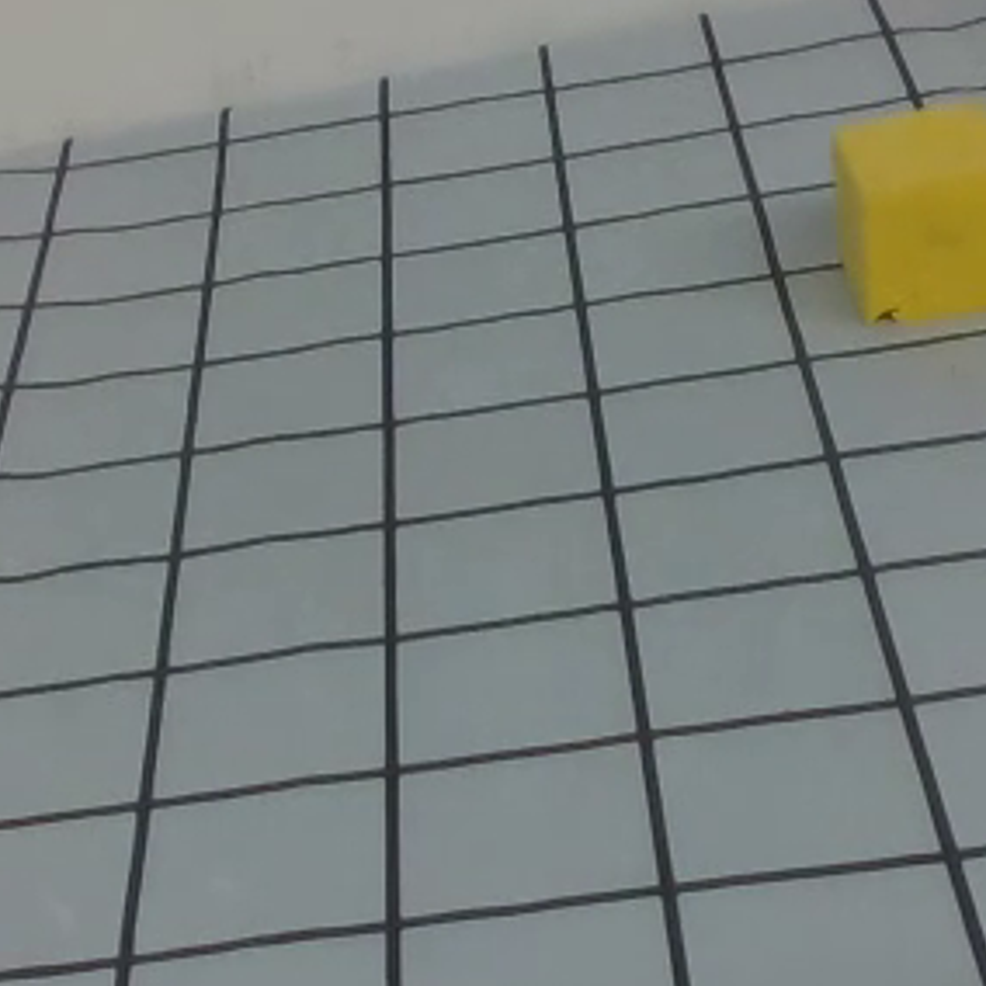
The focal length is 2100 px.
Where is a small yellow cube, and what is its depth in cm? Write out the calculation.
Pixel: (921, 178)
Opposite edges: (922, 114), (937, 318)
Size in pixels = √((937 - 922)² + (318 - 114)²) = 205 px
Actual size ≈ 4.6 cm
Depth = focal length × actual size / size in pixels = 2100 × 4.6 / 205 = 47.1 cm
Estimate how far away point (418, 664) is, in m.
0.420
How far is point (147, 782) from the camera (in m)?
0.405
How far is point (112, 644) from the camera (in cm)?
44.2
